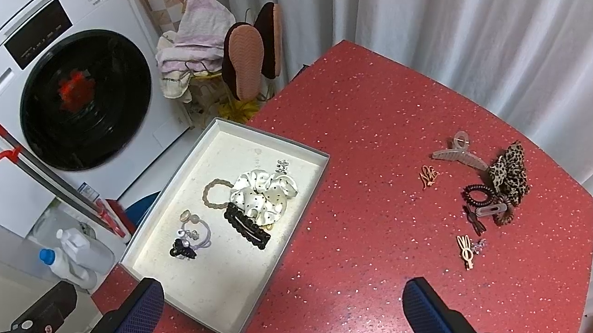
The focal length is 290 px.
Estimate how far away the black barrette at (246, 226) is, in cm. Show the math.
Real size ≈ 8.0 cm
Edge pixels: (226, 207), (266, 245)
Size in the image = √((266 − 226)² + (245 − 207)²) = 55 px
Distance from the camera = focal length × real size / size in the image = 290 × 8.0 / 55 = 42.2 cm
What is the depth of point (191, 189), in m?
0.446
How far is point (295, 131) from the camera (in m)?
0.485
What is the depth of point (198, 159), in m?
0.469
